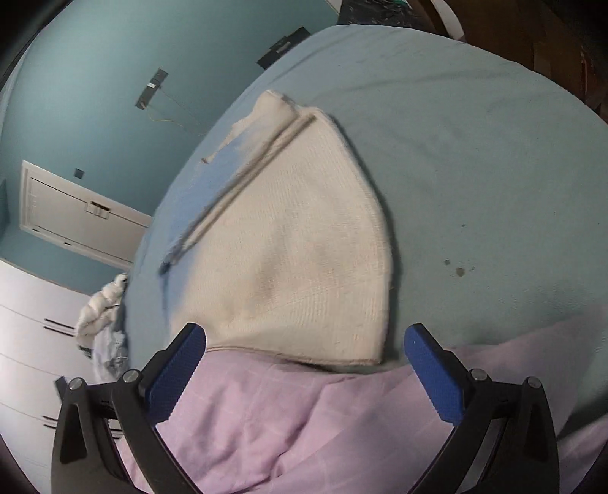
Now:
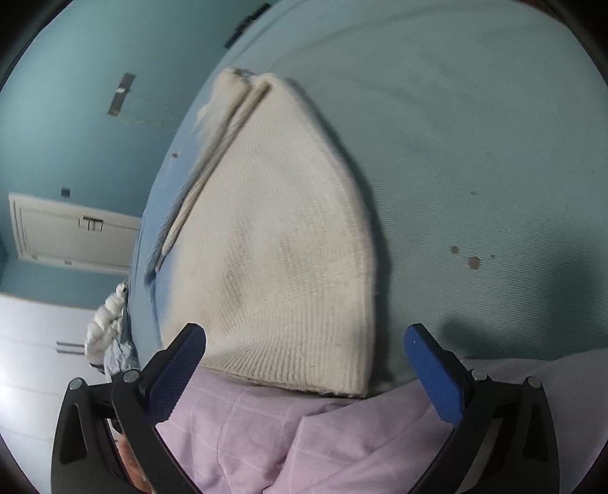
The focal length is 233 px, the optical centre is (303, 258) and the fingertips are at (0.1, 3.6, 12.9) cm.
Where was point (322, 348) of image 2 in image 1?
[346, 329]
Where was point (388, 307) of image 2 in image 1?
[398, 300]
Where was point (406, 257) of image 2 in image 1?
[412, 266]
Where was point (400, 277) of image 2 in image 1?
[408, 280]
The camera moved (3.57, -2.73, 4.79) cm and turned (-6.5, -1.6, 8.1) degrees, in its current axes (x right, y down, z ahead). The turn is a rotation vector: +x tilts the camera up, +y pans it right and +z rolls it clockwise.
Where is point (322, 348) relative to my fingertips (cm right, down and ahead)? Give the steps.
Match in image 1: (346, 329)
Lens distortion: small
With the camera's turn undone = (346, 329) rotated by (6.5, 1.6, -8.1) degrees = (359, 294)
Disparity in y = 294 - 348 = -54 px
Pixels from centre = 294 - 258 = 36 px
Depth = (focal length * move down - pixels from centre * move ahead) / disparity = (233 * (-2.73) - 36 * 4.79) / (-54) = (-636.09 - 172.44) / (-54) = -808.53 / (-54) = 15.0 cm
Right of the camera: about 1.3 cm
Down from the camera: about 6.1 cm
From the fingertips = (right, down, depth) - fingertips = (1.3, 6.1, 15.0) - (0.1, 3.6, 12.9) = (1.2, 2.5, 2.1) cm
Between the fingers? no
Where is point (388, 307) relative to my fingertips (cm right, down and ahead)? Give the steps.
Match in image 1: (398, 300)
Lens distortion: small
With the camera's turn undone = (398, 300) rotated by (6.5, 1.6, -8.1) degrees = (408, 259)
Disparity in y = 259 - 307 = -48 px
Pixels from centre = 259 - 258 = 1 px
Depth = (focal length * move down - pixels from centre * move ahead) / disparity = (233 * (-2.73) - 1 * 4.79) / (-48) = (-636.09 - 4.79) / (-48) = -640.88 / (-48) = 13.4 cm
Right of the camera: about 5.2 cm
Down from the camera: about 3.0 cm
From the fingertips = (right, down, depth) - fingertips = (5.2, 3.0, 13.4) - (0.1, 3.6, 12.9) = (5.1, -0.6, 0.5) cm
Between the fingers? no
